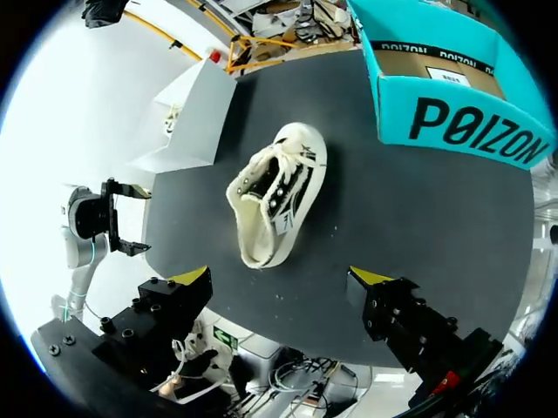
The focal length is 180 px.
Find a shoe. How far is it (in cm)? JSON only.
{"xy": [272, 195], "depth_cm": 23.6}
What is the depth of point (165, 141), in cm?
61.5
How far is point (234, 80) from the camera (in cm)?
46.1
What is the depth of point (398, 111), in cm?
17.1
